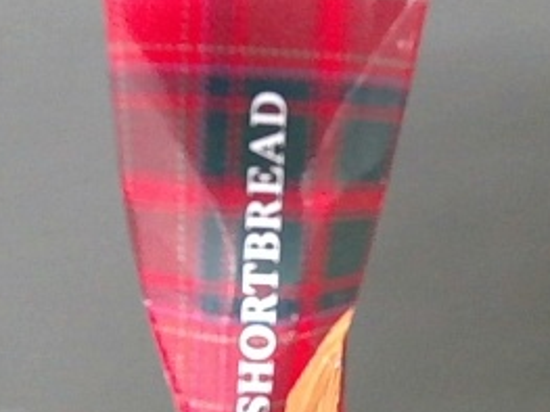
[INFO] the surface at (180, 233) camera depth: 11 cm.
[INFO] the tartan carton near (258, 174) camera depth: 11 cm.
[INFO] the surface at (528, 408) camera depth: 62 cm.
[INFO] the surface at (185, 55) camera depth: 10 cm.
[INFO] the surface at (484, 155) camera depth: 55 cm.
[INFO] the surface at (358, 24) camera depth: 10 cm.
